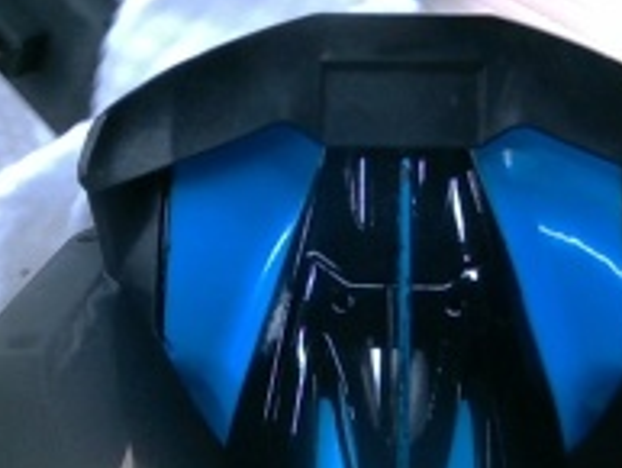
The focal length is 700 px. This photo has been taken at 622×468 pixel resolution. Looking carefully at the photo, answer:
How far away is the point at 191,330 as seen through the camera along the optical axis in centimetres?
7.2

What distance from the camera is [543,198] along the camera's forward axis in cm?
7.1

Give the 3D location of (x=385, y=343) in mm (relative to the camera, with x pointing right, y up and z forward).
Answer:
(8, -12, 75)

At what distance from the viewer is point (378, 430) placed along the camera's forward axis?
76mm

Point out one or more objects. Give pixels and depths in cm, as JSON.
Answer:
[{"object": "car", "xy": [404, 314], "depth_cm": 7.5}]

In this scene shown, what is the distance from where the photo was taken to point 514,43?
0.07m

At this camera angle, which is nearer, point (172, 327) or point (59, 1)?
point (172, 327)

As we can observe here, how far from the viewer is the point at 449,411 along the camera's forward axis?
0.08 metres

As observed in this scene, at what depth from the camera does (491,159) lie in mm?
71

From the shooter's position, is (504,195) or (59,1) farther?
(59,1)

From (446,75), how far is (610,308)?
2.9cm

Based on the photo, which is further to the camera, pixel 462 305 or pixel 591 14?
pixel 591 14

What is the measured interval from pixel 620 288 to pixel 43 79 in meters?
0.08

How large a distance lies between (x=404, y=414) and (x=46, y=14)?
7.0 centimetres

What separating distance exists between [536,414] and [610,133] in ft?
0.10

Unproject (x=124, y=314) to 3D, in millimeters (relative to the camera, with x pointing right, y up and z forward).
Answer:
(-20, -8, 74)

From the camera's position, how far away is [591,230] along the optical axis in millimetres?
72

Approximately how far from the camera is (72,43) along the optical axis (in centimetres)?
9.5
